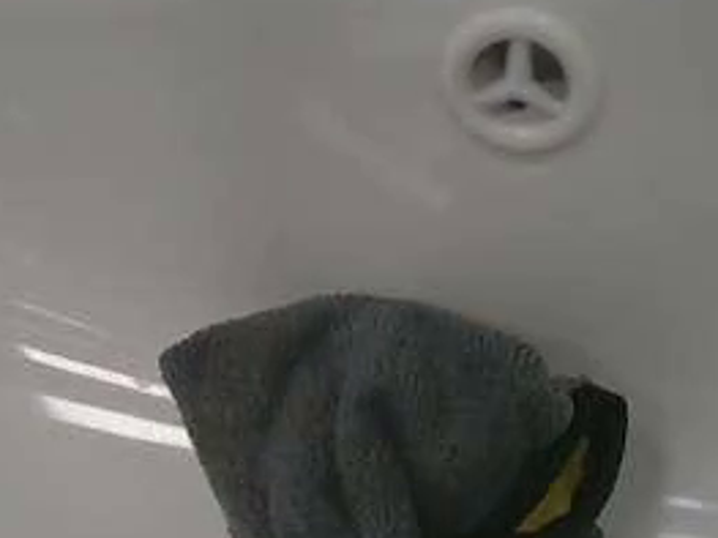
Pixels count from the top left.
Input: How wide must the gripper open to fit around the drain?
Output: 27 millimetres
